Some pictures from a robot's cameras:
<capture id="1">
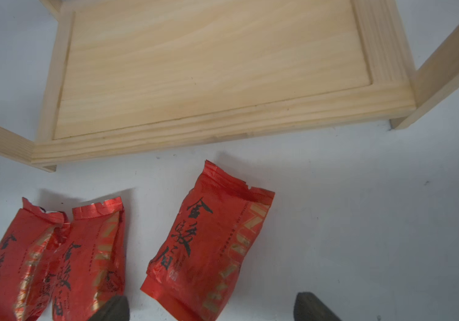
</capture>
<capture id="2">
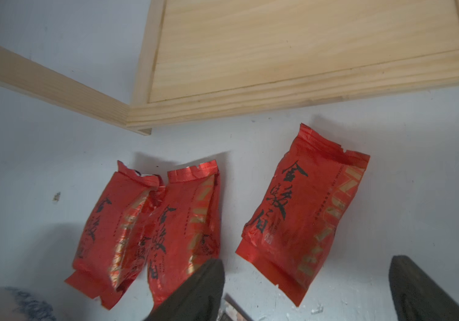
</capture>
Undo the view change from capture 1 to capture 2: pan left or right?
right
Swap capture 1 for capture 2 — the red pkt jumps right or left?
right
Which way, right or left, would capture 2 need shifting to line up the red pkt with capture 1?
left
